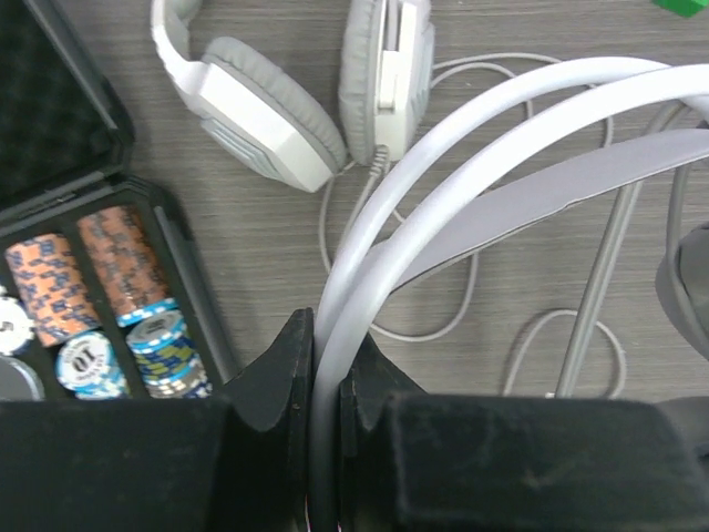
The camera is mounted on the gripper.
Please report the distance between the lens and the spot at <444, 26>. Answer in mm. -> about 372 millimeters
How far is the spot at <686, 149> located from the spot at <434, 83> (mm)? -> about 265 millimeters
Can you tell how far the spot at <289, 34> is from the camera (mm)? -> about 367 millimeters
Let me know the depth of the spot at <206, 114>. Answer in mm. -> about 289 millimeters
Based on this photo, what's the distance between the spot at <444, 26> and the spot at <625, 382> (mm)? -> about 315 millimeters
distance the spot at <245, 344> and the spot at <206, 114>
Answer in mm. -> about 175 millimeters
